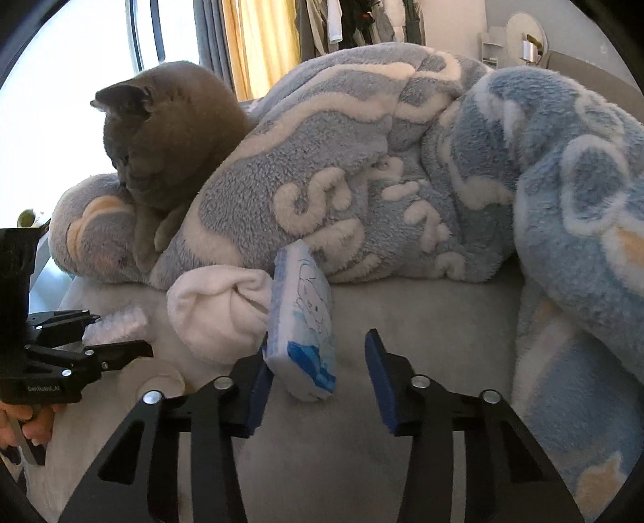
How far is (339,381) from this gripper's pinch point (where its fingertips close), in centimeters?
2.7

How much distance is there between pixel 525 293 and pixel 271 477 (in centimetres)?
19.7

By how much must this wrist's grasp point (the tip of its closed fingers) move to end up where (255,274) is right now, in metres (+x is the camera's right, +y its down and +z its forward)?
(-0.036, -0.035, -0.002)

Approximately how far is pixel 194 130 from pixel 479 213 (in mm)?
205

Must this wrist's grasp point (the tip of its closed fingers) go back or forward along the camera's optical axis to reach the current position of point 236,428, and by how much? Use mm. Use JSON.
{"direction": "back", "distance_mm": 68}

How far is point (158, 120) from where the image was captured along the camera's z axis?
0.112 m

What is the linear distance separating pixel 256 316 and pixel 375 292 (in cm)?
9.0

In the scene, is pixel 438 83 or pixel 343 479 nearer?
pixel 343 479

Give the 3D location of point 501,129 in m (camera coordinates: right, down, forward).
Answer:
(0.091, -0.072, 0.084)

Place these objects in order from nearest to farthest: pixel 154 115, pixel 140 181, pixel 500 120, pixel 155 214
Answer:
1. pixel 500 120
2. pixel 154 115
3. pixel 140 181
4. pixel 155 214

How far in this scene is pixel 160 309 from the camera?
172mm

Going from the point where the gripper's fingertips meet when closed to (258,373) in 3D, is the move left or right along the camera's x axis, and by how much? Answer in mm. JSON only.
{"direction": "left", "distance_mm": 24}

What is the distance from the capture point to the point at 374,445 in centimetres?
10.0

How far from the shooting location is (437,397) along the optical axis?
0.066 metres

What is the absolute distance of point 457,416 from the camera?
0.197 feet

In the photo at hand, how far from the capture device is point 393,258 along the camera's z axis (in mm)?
163

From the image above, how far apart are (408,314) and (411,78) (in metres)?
0.201

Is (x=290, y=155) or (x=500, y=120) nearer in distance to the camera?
(x=500, y=120)

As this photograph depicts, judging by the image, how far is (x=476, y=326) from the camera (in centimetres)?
14.4

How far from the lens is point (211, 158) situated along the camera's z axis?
0.160 meters

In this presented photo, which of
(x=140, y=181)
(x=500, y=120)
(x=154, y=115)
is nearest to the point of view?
(x=500, y=120)

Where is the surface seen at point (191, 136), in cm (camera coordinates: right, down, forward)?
(-9.0, -9.4, 13.6)

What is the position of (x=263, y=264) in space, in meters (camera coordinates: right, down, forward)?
(-0.036, -0.004, 0.153)

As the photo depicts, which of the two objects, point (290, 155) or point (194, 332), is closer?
point (194, 332)

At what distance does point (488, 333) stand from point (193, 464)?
17.5 cm

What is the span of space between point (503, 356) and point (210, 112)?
0.261 meters

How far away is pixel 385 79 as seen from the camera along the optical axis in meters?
0.151
